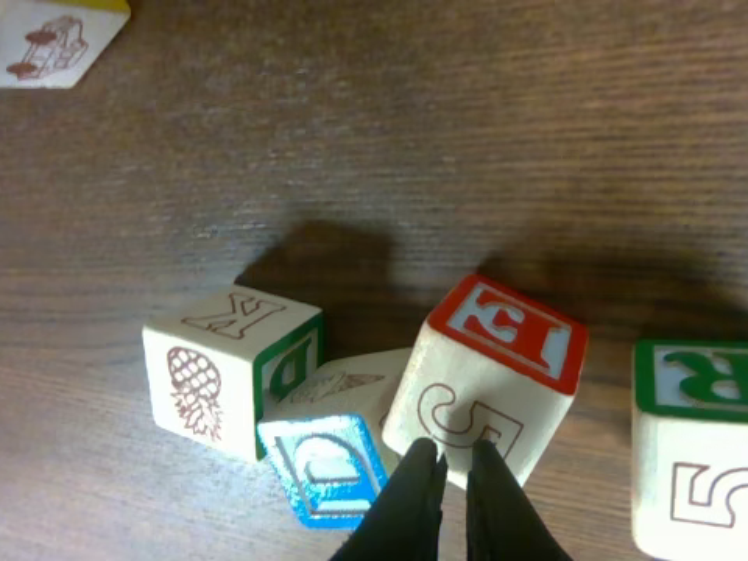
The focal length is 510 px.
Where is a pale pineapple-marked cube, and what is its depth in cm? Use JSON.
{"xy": [231, 349], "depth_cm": 11.0}
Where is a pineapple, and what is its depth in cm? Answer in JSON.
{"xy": [197, 381], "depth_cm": 11.5}
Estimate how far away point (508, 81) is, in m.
0.10
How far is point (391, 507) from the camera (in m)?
0.07
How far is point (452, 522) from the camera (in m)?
0.14
